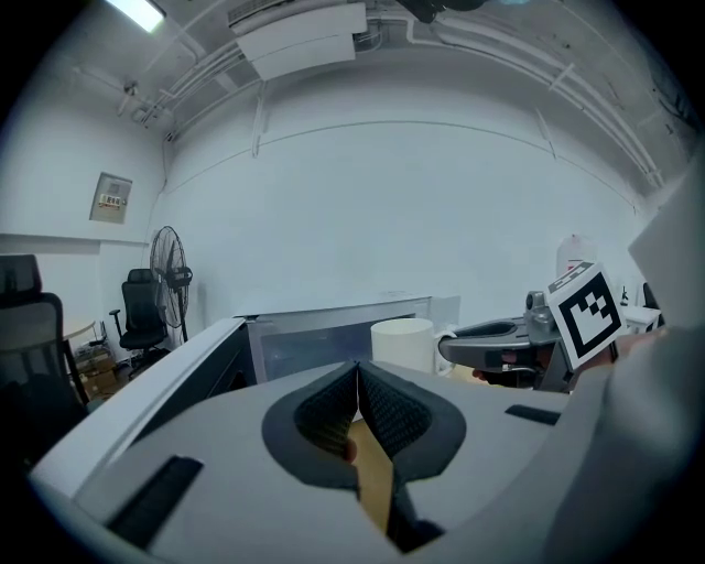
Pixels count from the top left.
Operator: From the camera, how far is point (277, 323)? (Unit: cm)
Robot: 20.3
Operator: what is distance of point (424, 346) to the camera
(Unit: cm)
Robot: 17.8
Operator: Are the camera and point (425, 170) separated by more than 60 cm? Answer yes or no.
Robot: Yes.
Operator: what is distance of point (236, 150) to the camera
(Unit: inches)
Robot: 42.3
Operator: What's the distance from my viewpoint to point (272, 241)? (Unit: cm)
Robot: 106.2
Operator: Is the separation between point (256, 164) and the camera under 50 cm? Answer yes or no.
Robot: No.
